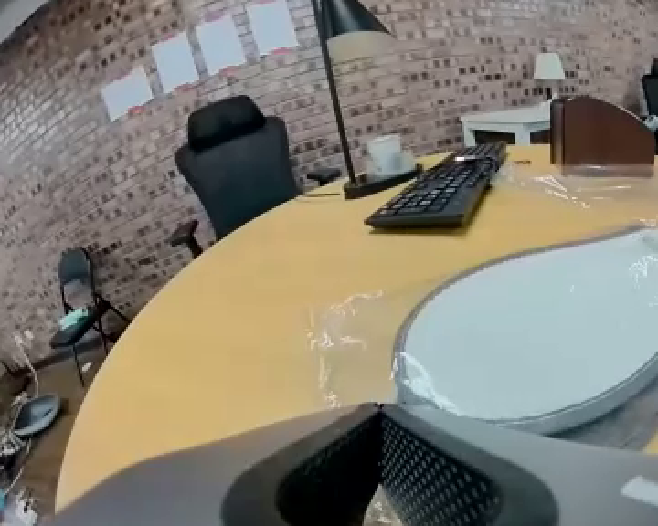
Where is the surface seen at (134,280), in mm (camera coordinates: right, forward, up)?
(-1352, 1759, -110)

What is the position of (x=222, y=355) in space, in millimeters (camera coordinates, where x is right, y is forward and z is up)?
(-94, 231, -79)

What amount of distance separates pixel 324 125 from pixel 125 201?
4.223 feet

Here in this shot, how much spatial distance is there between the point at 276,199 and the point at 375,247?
1.062 meters

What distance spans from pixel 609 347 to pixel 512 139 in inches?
62.93

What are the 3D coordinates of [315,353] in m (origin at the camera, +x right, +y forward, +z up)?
(-0.011, 0.196, -0.066)

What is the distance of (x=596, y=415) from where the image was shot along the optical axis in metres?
0.082

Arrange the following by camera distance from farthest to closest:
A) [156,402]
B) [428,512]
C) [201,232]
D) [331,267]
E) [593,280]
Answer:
1. [201,232]
2. [331,267]
3. [156,402]
4. [593,280]
5. [428,512]

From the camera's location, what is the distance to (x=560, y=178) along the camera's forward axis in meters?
0.299

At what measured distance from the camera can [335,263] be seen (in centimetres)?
30.6

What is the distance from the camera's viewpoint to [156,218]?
1607mm

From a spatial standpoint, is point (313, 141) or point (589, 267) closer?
point (589, 267)

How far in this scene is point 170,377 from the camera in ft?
0.742

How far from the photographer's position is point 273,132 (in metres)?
1.221

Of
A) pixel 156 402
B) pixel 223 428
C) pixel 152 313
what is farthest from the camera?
pixel 152 313

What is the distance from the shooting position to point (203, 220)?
1.646 m

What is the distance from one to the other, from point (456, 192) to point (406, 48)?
1.541m

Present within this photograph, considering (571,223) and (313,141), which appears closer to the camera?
(571,223)

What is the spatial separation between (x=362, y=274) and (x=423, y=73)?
1.658 m

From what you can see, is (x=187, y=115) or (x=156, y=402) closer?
(x=156, y=402)

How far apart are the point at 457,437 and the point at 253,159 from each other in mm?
1320

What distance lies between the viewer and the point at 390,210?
0.330 meters

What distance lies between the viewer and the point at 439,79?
1394 millimetres
